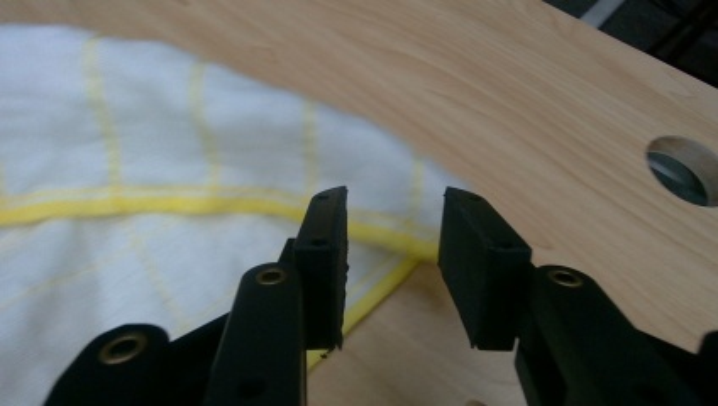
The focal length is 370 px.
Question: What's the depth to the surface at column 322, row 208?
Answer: About 9.1 cm.

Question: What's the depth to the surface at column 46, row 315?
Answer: About 15.1 cm.

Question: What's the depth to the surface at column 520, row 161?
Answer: About 20.9 cm.

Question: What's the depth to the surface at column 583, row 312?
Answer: About 6.0 cm.

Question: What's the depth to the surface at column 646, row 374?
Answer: About 4.8 cm.

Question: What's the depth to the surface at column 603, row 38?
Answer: About 27.0 cm.

